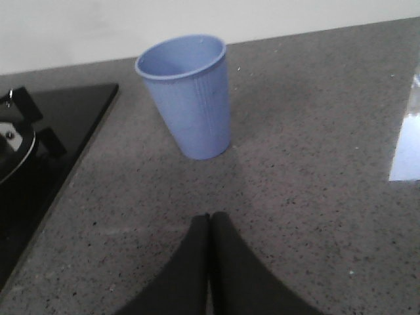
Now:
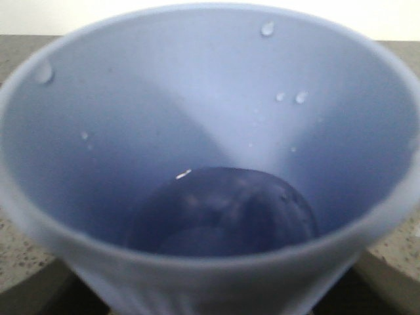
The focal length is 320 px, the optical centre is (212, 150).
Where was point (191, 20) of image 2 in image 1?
[186, 37]
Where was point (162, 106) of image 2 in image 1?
[181, 67]
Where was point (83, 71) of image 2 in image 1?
[157, 58]
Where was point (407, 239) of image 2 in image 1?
[299, 116]
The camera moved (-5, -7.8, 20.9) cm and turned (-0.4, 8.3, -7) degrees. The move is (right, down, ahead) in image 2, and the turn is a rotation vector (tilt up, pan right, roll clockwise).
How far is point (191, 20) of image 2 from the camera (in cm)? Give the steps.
In image 1: (186, 37)
Lens distortion: small
Corrected for the turn = (186, 37) rotated by (0.4, -8.3, 7) degrees = (153, 27)
Disparity in x = 153 - 191 = -38 px
Pixels from centre = 153 - 212 = -59 px
Depth = (focal length * move right - pixels from centre * move ahead) / disparity = (320 * (-5) - (-59) * 20.9) / (-38) = (-1600 - (-1233.1)) / (-38) = -366.9 / (-38) = 9.7 cm
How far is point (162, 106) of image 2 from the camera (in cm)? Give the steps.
In image 1: (181, 67)
Lens distortion: small
Corrected for the turn = (181, 67) rotated by (0.4, -8.3, 7) degrees = (144, 57)
Disparity in y = 57 - 106 = -49 px
Pixels from centre = 57 - 150 = -93 px
Depth = (focal length * move down - pixels from centre * move ahead) / disparity = (320 * (-7.8) - (-93) * 20.9) / (-49) = (-2496 - (-1943.7)) / (-49) = -552.3 / (-49) = 11.3 cm
